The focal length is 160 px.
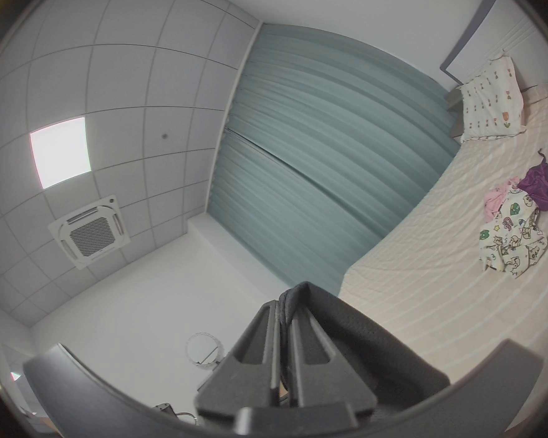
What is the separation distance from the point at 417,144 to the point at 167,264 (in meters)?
3.815

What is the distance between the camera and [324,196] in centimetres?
180.5

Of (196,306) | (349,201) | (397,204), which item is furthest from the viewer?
(196,306)

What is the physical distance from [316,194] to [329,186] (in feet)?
0.629

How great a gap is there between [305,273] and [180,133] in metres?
2.647

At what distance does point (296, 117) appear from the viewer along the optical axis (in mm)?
1618

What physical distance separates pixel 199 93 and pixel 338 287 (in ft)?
10.375

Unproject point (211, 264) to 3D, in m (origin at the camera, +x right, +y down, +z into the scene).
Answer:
(-1.156, 0.841, 2.827)

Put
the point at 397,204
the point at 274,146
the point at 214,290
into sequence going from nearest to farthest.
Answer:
the point at 397,204
the point at 274,146
the point at 214,290

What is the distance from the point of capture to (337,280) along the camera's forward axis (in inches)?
84.10

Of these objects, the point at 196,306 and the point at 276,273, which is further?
the point at 276,273

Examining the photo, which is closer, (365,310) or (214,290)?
(365,310)

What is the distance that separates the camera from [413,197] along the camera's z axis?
126.1cm

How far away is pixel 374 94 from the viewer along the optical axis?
44.01 inches

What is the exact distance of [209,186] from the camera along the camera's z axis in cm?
285.1

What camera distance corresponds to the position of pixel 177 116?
1543 mm

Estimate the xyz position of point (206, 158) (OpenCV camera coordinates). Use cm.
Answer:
(-107.3, -96.2, 236.9)

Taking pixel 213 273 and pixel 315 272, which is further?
pixel 213 273

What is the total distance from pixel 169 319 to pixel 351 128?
11.150 ft

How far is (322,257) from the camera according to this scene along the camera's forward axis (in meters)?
2.134

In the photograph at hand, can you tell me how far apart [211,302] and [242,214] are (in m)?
1.535

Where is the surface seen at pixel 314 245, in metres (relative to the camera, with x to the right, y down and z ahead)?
(0.544, 0.360, 2.127)

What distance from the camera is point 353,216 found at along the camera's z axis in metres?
1.685
